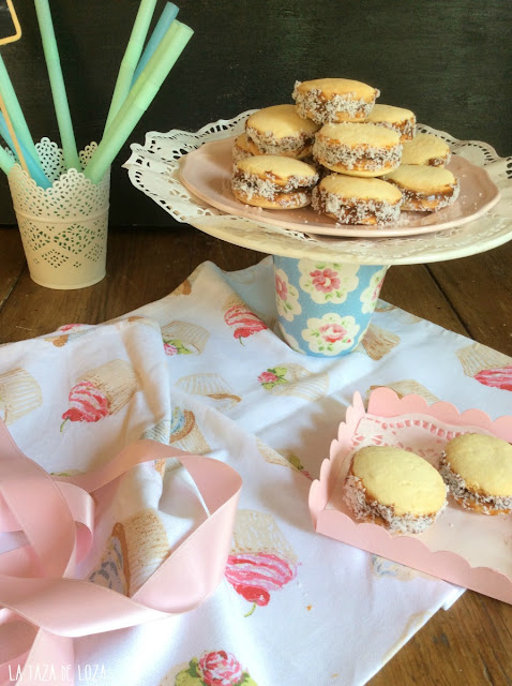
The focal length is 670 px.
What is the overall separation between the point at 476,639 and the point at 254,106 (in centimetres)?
68

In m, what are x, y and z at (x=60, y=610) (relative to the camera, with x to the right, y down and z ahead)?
(-0.10, 0.13, 0.34)

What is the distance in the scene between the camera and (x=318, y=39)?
0.82 m

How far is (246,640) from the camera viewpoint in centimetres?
37

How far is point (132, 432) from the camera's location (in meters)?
0.51

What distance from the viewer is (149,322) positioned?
637 mm

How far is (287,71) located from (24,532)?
2.11ft

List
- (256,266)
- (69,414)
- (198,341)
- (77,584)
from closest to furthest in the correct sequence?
(77,584), (69,414), (198,341), (256,266)

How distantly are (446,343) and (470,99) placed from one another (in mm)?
366

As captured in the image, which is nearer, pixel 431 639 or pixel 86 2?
pixel 431 639

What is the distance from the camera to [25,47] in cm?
81

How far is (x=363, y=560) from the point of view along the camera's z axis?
43 cm

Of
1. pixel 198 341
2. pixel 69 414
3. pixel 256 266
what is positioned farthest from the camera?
pixel 256 266

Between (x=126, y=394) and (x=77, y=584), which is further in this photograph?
(x=126, y=394)

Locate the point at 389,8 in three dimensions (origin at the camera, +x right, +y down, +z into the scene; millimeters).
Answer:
(160, -401, 804)

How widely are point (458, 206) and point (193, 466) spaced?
0.34 m

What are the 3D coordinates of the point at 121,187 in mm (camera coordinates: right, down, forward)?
(-181, -210, 906)

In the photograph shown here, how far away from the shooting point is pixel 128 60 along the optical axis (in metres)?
0.70

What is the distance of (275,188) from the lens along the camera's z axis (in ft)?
1.86

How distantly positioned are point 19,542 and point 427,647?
9.9 inches

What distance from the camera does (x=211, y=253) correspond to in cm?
89

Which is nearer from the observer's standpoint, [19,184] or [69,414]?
[69,414]

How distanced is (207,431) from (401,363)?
22cm
